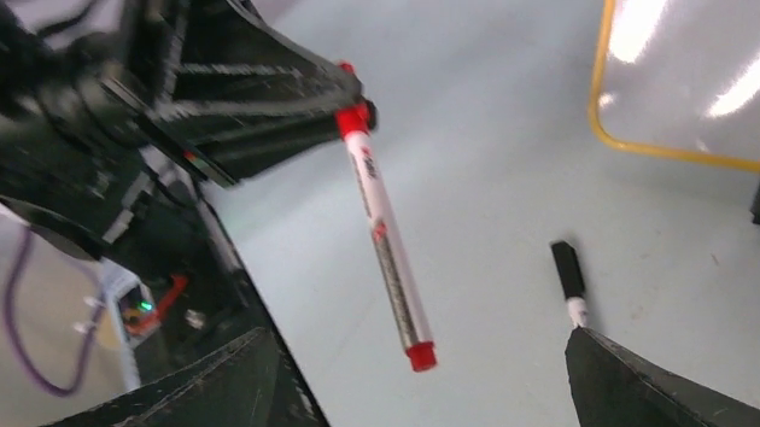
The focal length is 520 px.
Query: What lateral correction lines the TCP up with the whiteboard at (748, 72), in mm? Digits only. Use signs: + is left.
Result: -174
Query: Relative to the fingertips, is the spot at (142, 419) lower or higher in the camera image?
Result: lower
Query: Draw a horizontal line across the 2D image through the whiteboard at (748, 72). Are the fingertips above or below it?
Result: below
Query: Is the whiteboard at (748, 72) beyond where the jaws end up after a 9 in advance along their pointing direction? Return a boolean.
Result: false
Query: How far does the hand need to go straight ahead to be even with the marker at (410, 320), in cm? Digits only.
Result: 1.8
